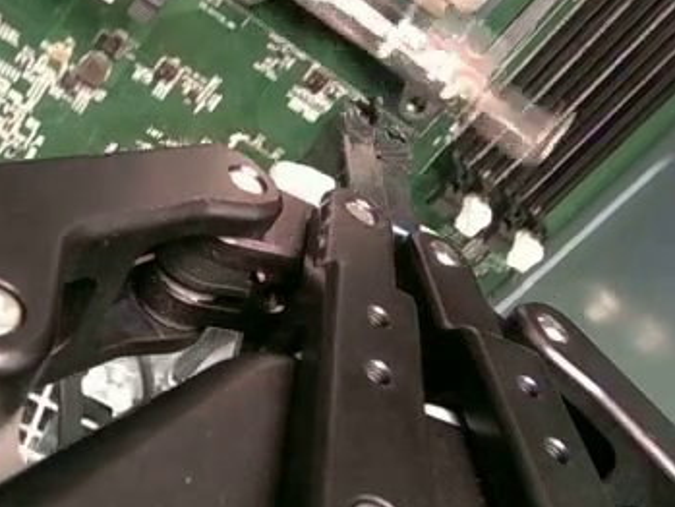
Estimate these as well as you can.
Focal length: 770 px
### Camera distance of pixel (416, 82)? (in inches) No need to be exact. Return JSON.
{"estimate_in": 8}

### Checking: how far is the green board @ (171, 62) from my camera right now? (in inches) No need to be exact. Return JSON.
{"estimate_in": 8}

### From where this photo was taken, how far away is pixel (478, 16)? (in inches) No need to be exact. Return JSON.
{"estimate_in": 8}

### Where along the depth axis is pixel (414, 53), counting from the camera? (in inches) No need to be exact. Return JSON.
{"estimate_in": 8}

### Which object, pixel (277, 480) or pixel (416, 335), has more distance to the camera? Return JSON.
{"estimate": "pixel (416, 335)"}

